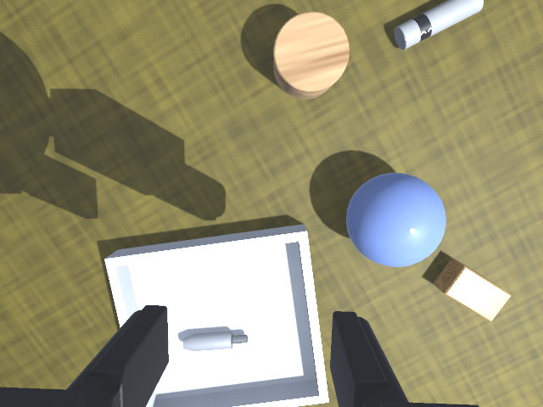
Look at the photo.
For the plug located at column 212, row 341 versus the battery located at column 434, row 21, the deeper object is the plug.
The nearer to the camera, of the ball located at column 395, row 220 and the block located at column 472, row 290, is the ball.
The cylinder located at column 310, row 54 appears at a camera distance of 19.0 cm.
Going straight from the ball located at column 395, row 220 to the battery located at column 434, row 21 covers 12.2 cm.
